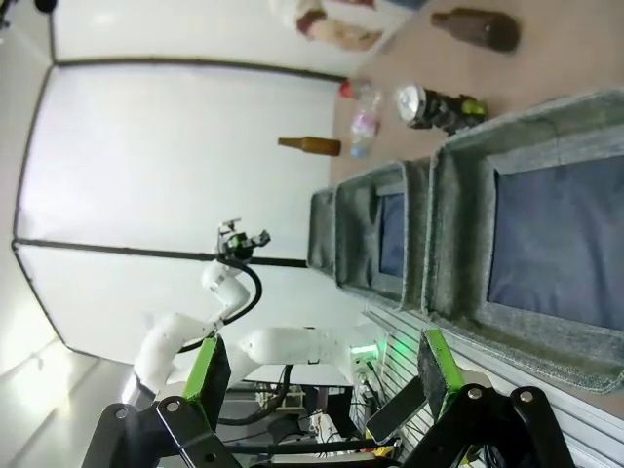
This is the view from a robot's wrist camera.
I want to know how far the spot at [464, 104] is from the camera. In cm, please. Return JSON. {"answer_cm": 42.5}
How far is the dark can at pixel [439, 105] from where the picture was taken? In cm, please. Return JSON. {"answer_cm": 39.9}
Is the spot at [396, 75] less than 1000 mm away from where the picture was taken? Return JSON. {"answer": true}
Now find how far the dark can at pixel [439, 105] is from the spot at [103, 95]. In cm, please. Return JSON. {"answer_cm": 160.4}
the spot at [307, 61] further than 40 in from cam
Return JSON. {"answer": true}
